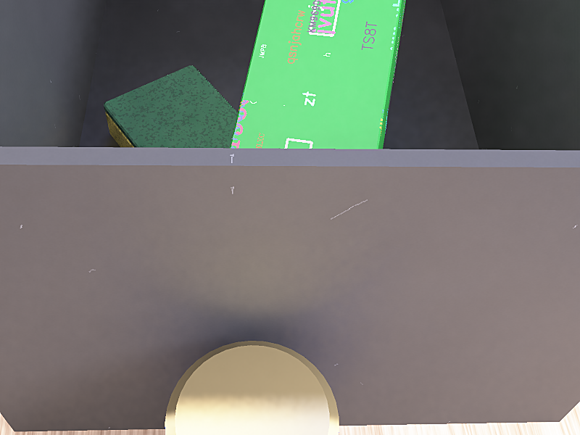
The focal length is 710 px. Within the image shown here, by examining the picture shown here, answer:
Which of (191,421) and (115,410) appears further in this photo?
(115,410)

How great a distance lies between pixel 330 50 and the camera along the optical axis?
1.139ft

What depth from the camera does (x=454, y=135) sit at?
522mm

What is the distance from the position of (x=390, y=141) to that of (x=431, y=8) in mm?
164

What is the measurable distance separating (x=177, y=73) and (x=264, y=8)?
6.21 inches

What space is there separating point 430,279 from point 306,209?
0.066 meters

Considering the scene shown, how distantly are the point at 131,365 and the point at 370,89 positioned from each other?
16.9 centimetres

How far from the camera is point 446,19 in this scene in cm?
59.9

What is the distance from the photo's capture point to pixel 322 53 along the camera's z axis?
1.138ft

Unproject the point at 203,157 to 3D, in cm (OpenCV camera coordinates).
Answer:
(-2.6, -1.8, 21.1)

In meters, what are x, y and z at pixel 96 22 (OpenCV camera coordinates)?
(-0.151, -0.152, 0.553)

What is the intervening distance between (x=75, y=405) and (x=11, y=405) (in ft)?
0.100

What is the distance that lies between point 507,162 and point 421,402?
18.8cm

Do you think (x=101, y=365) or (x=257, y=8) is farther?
(x=257, y=8)

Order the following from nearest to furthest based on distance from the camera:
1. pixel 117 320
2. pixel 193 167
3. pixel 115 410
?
pixel 193 167
pixel 117 320
pixel 115 410

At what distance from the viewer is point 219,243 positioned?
0.243m

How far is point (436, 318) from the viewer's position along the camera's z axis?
0.293 meters

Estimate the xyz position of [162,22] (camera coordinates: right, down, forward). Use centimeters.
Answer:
(-10.4, -16.0, 58.0)

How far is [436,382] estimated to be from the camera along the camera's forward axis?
346 millimetres

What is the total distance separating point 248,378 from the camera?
0.274m

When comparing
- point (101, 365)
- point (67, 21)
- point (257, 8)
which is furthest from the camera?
point (257, 8)

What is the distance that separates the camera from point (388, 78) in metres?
0.340

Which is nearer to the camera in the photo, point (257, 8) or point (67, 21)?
point (67, 21)
